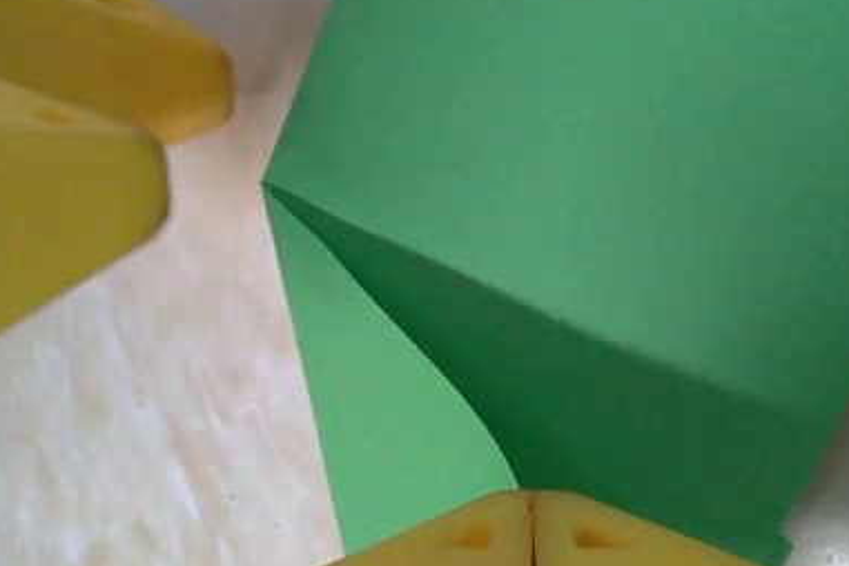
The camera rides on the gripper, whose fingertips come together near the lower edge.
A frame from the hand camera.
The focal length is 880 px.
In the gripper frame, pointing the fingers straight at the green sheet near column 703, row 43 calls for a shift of 24 millimeters right and 41 millimeters up.
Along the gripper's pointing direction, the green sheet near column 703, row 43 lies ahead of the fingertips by 47 millimeters.
